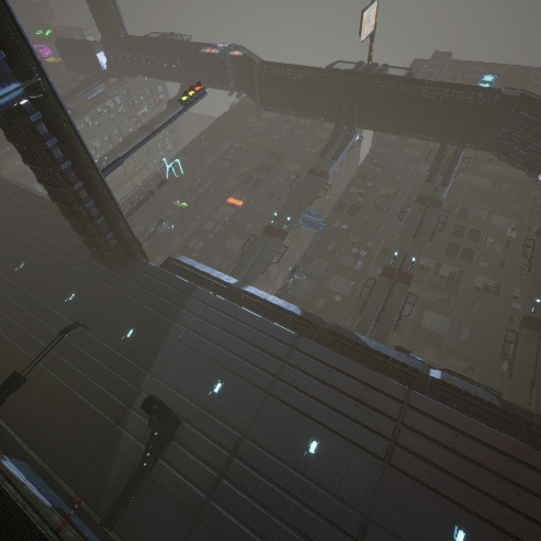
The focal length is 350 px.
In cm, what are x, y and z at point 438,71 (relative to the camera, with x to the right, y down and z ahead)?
(2712, -3237, 5699)

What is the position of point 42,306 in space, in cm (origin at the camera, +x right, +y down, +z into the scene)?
(-1526, 239, 2269)

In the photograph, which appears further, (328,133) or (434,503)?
(328,133)

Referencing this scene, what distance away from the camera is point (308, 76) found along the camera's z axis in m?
36.3

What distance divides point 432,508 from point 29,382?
2118 centimetres

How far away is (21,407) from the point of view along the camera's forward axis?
62.1 ft

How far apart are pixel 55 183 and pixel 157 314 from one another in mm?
9387

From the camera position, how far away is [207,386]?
18930 millimetres

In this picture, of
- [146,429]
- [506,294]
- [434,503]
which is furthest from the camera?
[506,294]

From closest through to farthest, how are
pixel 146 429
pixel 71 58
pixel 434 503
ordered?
pixel 434 503 → pixel 146 429 → pixel 71 58

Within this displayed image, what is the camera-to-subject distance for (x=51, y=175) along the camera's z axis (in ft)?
57.4

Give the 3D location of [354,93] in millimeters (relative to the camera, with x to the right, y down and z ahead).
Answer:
(8502, -17991, 35217)

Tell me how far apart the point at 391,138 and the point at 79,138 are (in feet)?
135

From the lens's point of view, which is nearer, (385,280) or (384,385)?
(384,385)

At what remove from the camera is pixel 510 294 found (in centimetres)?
3335

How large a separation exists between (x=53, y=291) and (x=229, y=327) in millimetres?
13202

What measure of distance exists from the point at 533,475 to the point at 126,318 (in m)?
21.5

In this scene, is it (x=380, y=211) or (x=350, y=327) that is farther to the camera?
(x=380, y=211)

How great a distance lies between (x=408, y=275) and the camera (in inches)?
1067

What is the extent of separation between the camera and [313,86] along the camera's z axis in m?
36.7

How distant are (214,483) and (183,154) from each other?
43.7 meters

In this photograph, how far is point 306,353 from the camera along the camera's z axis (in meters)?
19.5

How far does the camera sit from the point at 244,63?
40221 millimetres
